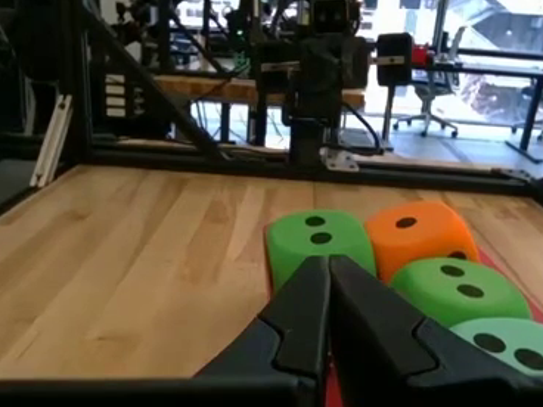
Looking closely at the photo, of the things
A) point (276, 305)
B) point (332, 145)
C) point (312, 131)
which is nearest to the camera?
point (276, 305)

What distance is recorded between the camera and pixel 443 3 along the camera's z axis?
171.46 inches

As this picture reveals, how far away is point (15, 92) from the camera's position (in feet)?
7.993

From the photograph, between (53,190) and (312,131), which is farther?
(312,131)

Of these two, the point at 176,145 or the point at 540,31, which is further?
the point at 540,31

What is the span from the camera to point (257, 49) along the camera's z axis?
0.556 m

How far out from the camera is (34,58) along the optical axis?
2313 mm

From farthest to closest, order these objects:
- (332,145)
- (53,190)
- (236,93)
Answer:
(236,93) > (332,145) > (53,190)

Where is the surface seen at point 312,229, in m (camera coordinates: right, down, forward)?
(0.032, 0.020, 0.376)

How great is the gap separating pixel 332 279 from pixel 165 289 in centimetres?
37.1

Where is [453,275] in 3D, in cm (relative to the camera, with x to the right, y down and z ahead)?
(11.7, 4.6, 30.4)

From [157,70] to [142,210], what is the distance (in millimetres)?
1354

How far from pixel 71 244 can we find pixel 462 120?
15.400 ft

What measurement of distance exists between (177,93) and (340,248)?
1.497 meters

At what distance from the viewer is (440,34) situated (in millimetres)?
4428

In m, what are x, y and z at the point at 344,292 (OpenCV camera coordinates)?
(0.013, 0.016, 0.086)

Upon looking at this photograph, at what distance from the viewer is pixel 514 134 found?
4568mm

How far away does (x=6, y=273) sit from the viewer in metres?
0.454

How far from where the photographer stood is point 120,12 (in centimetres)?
285.4

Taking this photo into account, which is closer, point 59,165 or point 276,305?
point 276,305

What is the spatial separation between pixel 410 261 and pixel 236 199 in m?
0.367

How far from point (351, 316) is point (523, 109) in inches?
201.57

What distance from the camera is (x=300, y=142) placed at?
2.438 ft
